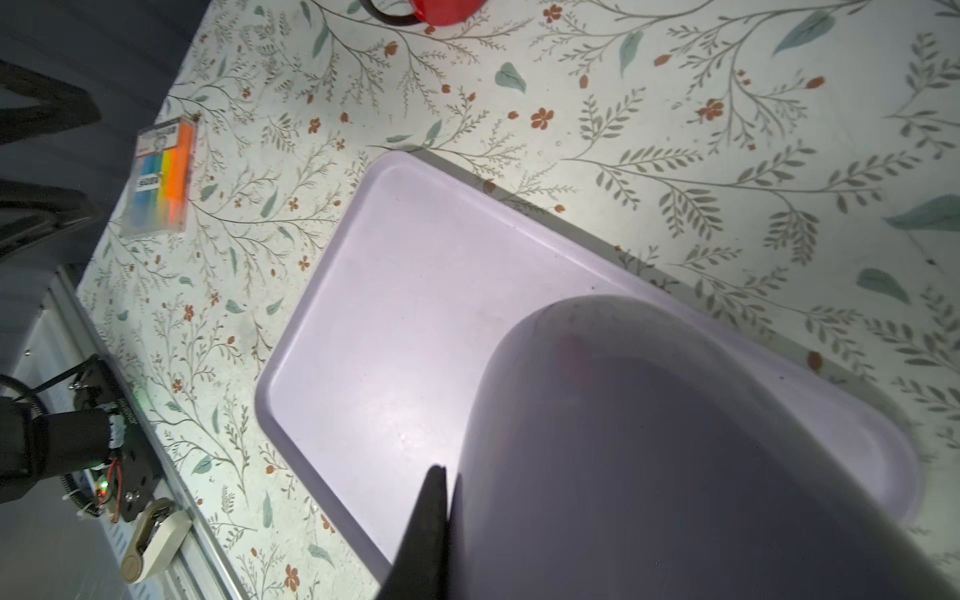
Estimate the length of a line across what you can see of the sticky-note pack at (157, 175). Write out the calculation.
Real span ≈ 13.5 cm
Edge pixels: (151, 234), (164, 122)
Span in the image = √((164 - 151)² + (234 - 122)²) = 113 px
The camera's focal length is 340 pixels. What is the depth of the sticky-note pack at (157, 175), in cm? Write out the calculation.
Depth = focal length × real span / span in the image = 340 × 13.5 / 113 = 40.6 cm
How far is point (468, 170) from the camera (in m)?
0.275
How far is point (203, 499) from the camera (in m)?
0.344
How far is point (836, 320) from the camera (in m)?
0.180
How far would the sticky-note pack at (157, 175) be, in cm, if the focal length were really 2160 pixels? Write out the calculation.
Depth = focal length × real span / span in the image = 2160 × 13.5 / 113 = 258.1 cm
